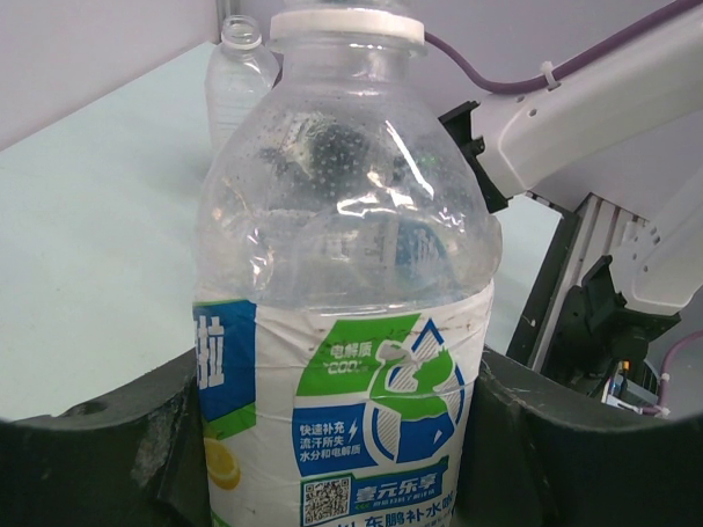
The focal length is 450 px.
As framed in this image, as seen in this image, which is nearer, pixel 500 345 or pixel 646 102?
pixel 646 102

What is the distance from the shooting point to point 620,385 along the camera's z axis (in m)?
0.53

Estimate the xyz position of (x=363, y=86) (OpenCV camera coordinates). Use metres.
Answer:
(0.002, -0.035, 0.090)

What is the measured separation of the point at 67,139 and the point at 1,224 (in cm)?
16.3

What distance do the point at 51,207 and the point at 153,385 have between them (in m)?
0.59

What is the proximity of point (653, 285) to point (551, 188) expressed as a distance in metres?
0.41

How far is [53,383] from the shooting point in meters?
0.44

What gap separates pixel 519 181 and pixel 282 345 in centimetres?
29.1

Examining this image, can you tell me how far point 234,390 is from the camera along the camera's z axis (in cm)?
8.2

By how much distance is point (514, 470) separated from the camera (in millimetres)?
79

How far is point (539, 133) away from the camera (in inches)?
11.88

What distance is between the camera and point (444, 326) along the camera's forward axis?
0.283 feet

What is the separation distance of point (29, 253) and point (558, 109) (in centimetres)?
56.8

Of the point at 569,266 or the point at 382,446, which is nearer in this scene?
the point at 382,446

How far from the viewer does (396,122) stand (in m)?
0.09

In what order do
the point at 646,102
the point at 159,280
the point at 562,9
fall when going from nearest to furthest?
the point at 646,102 < the point at 159,280 < the point at 562,9

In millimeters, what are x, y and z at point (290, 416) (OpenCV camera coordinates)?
(-11, 28, 82)

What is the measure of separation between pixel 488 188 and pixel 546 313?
32.3 centimetres

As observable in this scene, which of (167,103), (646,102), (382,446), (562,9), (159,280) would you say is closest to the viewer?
(382,446)

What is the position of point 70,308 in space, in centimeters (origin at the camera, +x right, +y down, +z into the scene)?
(-30.9, 5.0, 49.1)

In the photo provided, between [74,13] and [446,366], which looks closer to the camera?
[446,366]

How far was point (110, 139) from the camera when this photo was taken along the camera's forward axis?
2.143 feet

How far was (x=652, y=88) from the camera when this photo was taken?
0.27 metres
